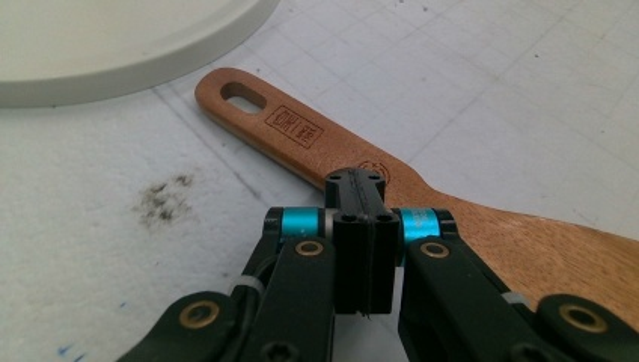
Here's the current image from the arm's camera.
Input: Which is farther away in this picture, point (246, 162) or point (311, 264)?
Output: point (246, 162)
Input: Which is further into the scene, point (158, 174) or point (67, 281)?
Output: point (158, 174)
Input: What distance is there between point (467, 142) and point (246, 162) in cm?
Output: about 9.0 cm
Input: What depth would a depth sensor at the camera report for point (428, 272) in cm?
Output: about 6.0 cm
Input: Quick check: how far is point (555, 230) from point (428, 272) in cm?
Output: about 6.8 cm
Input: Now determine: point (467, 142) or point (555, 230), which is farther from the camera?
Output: point (467, 142)
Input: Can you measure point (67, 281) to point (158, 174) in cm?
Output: about 4.2 cm
